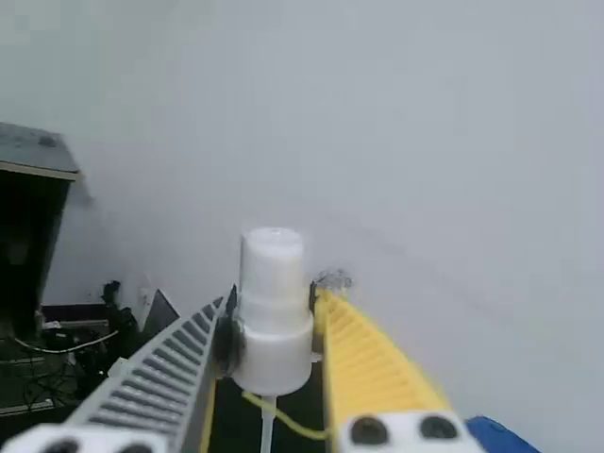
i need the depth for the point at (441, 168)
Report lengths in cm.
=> Roughly 38.9 cm from the viewpoint.
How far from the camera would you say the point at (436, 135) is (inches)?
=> Depth: 15.4 in.
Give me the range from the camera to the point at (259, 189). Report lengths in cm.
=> It's about 55.5 cm away.
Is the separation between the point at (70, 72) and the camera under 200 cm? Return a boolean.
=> True
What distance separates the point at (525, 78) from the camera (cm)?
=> 34.0 cm.
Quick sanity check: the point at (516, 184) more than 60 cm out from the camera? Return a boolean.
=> False
